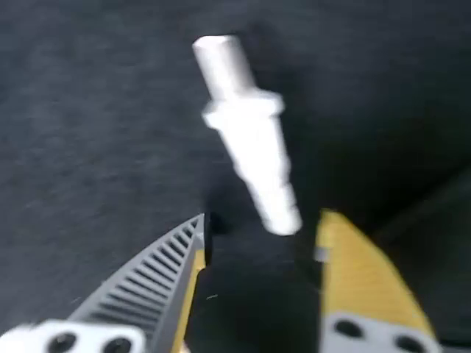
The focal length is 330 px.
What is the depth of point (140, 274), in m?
0.095
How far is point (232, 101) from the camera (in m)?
0.098
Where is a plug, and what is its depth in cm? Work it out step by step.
Position in the image: (246, 132)
Edge pixels: (201, 37), (296, 203)
Apparent span = sqrt((296 - 201)^2 + (203 - 37)^2) = 191 px
Actual span: about 6.3 cm
Depth = focal length * actual span / apparent span = 330 * 6.3 / 191 = 10.9 cm
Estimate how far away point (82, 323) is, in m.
0.076
